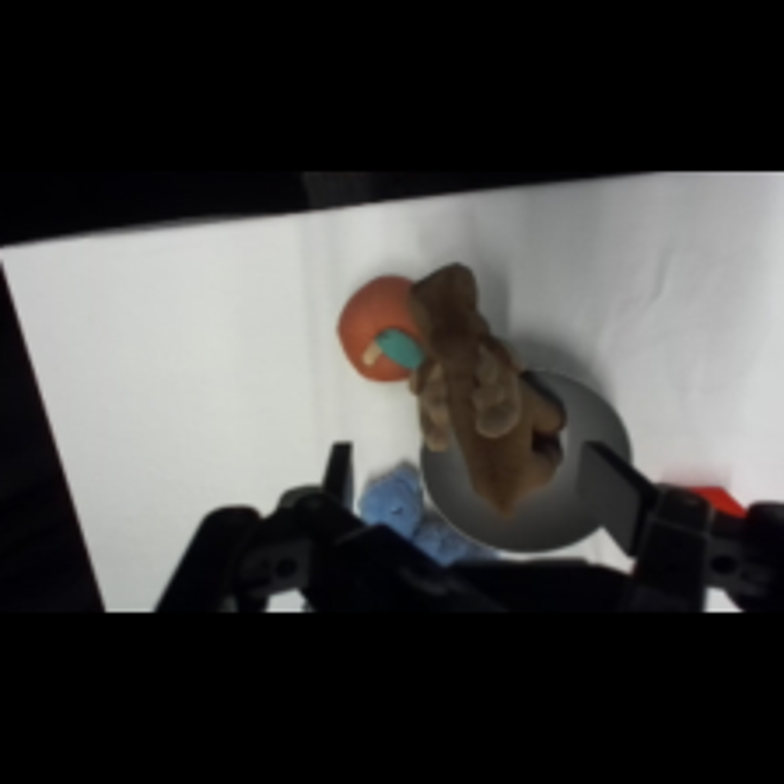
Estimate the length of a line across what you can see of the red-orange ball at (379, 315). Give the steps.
Real size ~ 8.7 cm
Edge pixels: (379, 278), (379, 379)
Size in the image = 379 - 278 = 101 px
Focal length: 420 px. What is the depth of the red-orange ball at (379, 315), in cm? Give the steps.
Depth = focal length * real size / size in the image = 420 * 8.7 / 101 = 36.2 cm
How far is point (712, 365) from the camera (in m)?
0.368
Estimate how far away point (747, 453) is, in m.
0.381
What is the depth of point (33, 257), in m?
0.483
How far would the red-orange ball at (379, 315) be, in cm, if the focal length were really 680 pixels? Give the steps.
Depth = focal length * real size / size in the image = 680 * 8.7 / 101 = 58.6 cm
